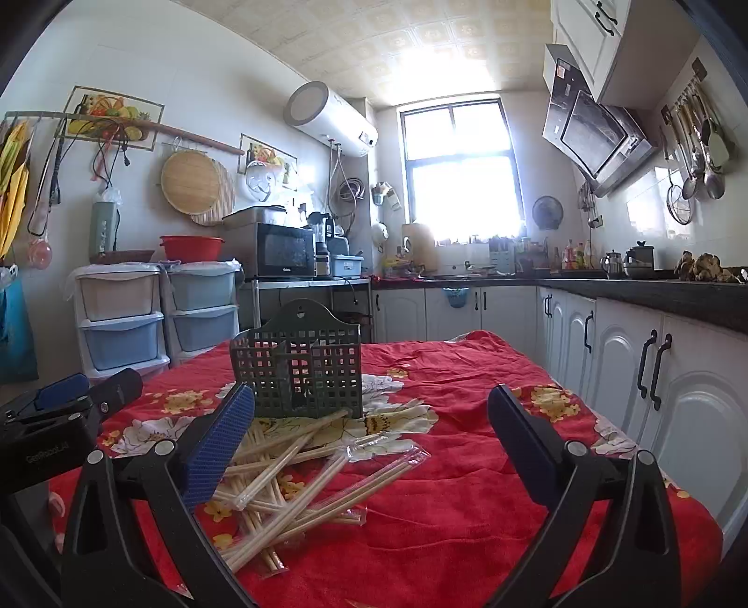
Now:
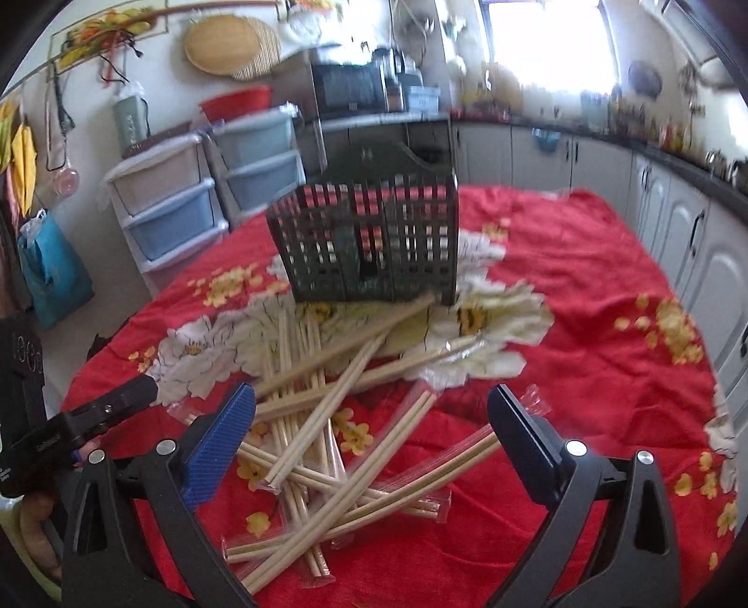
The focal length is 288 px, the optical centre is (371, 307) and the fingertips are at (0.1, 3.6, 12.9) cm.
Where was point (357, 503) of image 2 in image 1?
[299, 517]
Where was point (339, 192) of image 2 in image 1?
[279, 338]
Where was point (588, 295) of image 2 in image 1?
[469, 400]
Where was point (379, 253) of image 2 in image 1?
[306, 387]
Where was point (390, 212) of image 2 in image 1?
[315, 352]
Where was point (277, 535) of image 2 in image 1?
[240, 543]
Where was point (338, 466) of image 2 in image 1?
[282, 500]
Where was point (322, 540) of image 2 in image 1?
[275, 542]
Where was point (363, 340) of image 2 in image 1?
[297, 436]
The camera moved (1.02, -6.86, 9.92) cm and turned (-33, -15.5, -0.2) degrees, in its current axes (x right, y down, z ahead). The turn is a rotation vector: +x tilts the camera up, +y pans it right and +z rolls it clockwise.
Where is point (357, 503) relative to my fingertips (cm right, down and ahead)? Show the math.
Same point in image 1: (299, 517)
Lens distortion: too large to triangulate
Depth ≈ 12.8 cm
Right of the camera ≈ -0.7 cm
Down from the camera ≈ 10.5 cm
From the fingertips = (right, down, depth) - fingertips = (-0.7, 10.5, 12.8) - (0.1, 3.6, 12.9) = (-0.8, 6.9, -0.1) cm
Between the fingers? no
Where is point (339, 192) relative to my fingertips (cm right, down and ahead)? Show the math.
Same point in image 1: (279, 338)
Lens distortion: too large to triangulate
Depth ≈ 29.3 cm
Right of the camera ≈ -3.5 cm
Down from the camera ≈ -12.5 cm
From the fingertips = (right, down, depth) - fingertips = (-3.5, -12.5, 29.3) - (0.1, 3.6, 12.9) = (-3.6, -16.1, 16.4) cm
Between the fingers? no
